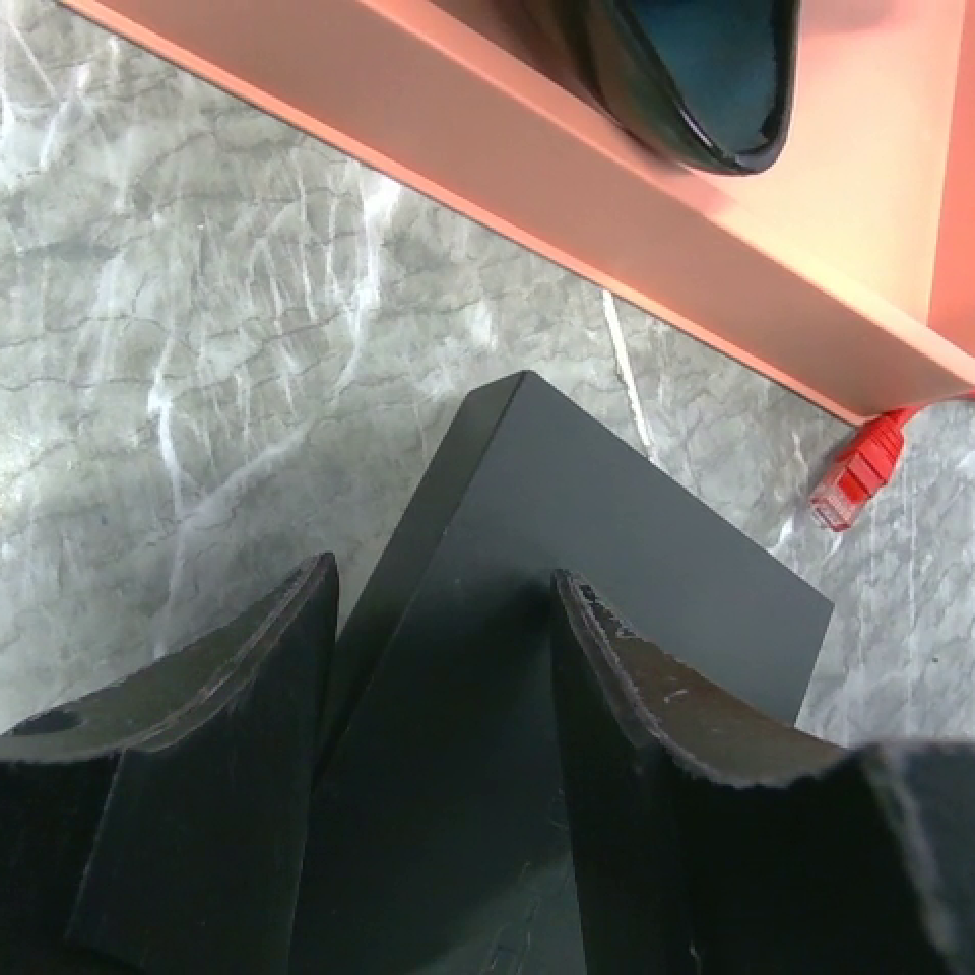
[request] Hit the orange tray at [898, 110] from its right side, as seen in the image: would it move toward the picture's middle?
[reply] Yes
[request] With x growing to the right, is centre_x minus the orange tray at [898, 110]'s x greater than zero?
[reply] No
